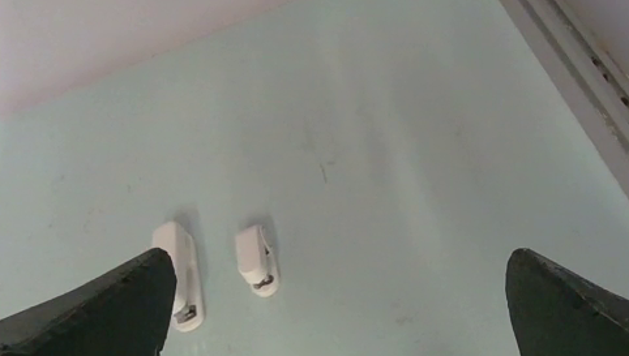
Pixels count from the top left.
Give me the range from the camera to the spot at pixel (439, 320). The camera is separated from the spot at pixel (439, 320) by 44.4 cm.
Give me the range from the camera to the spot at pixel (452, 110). The camera is separated from the spot at pixel (452, 110) by 56.9 cm.
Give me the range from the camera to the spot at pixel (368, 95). The camera is separated from the spot at pixel (368, 95) by 62.0 cm.
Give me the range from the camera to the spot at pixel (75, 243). The camera is separated from the spot at pixel (75, 243) by 63.5 cm.
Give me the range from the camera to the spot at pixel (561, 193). The camera is separated from the spot at pixel (561, 193) by 47.3 cm.
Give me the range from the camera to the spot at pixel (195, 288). The camera is separated from the spot at pixel (195, 288) by 54.2 cm.
